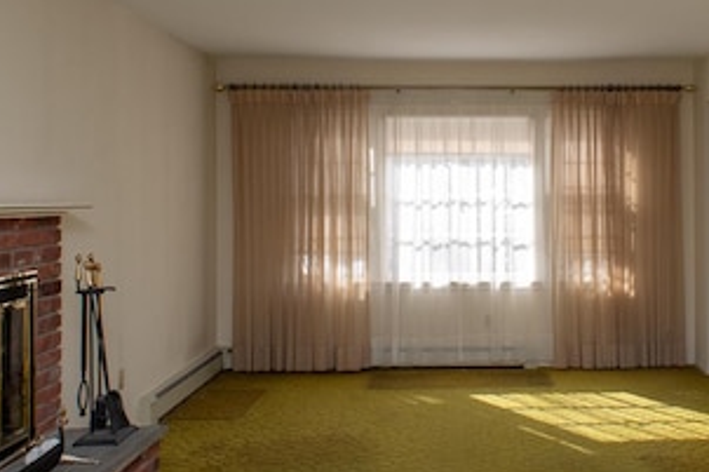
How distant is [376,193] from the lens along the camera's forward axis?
6625mm

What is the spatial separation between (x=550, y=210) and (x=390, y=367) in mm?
1780

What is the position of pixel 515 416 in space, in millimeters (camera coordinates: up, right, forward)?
(-1132, 1014, 5199)

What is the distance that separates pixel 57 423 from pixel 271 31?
272 centimetres

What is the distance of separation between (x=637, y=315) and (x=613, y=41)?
225cm

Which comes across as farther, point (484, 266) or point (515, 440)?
point (484, 266)

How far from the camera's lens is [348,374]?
6.60 meters

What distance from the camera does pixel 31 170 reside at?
3.97m

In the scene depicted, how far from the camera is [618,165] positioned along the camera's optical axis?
6.35 metres

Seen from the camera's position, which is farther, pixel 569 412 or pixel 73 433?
pixel 569 412

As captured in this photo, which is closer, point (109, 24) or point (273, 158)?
point (109, 24)

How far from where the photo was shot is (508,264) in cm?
661

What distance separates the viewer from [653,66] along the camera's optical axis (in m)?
6.37

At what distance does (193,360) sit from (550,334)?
2717mm

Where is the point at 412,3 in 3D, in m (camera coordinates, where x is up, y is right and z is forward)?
(1.28, 0.32, 4.54)

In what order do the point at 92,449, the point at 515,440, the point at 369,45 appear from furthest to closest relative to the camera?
the point at 369,45
the point at 515,440
the point at 92,449

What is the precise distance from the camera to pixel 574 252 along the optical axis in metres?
6.43

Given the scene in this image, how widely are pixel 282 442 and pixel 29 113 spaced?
2203 millimetres

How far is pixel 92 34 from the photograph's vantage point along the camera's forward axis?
4.56m

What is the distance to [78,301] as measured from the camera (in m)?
4.48

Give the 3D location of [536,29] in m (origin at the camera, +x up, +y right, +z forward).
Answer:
(1.31, 1.15, 5.14)

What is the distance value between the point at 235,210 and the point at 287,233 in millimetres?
451

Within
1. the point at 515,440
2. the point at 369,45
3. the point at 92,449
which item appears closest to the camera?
the point at 92,449
